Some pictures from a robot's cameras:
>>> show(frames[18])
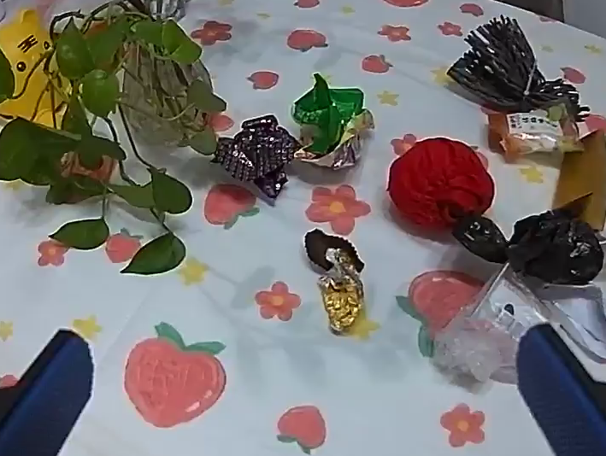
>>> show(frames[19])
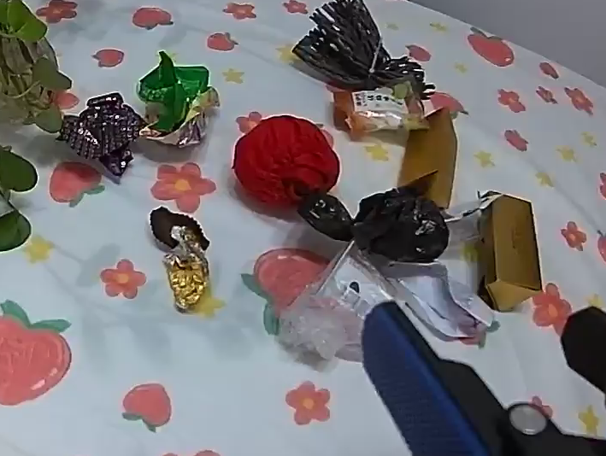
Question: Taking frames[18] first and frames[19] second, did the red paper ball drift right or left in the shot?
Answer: Left

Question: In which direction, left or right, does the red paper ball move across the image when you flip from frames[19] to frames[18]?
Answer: Right

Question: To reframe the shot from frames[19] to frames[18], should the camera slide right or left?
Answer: Left

